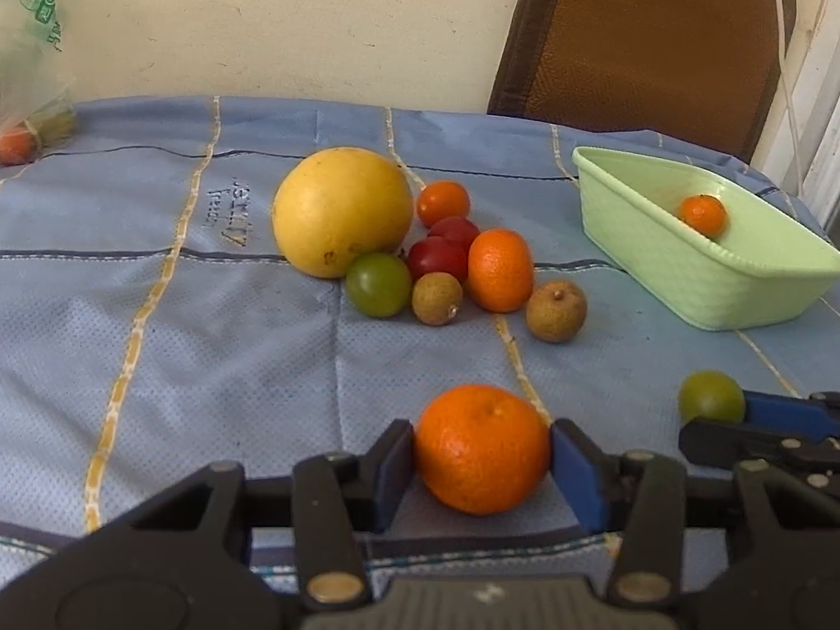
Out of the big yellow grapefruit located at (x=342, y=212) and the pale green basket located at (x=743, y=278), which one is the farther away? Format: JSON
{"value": "pale green basket"}
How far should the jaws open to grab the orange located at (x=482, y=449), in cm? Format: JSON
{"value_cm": 3.7}
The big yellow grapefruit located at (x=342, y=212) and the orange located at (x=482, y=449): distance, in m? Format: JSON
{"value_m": 0.122}
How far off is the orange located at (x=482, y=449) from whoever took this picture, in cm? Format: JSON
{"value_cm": 13.4}
